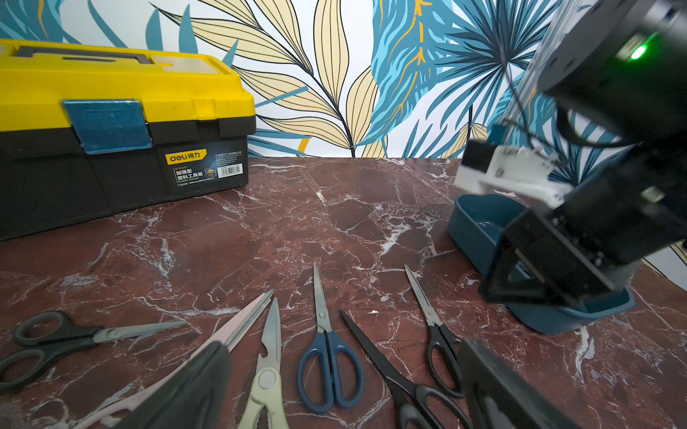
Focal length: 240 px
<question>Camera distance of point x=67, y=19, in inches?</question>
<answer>Measured from the camera, point x=67, y=19 is 14.5 inches away.</answer>
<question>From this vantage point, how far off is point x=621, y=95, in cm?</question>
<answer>Measured from the camera, point x=621, y=95 is 12.0 centimeters away.</answer>
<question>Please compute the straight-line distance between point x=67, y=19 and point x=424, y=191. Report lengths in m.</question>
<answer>Point x=67, y=19 and point x=424, y=191 sit about 0.692 meters from each other.</answer>
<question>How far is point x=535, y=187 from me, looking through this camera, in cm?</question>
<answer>The camera is separated from point x=535, y=187 by 19.0 centimeters.</answer>
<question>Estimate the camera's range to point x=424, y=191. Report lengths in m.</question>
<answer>From the lens, point x=424, y=191 is about 0.579 meters away.</answer>
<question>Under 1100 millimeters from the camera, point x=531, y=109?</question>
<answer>yes</answer>
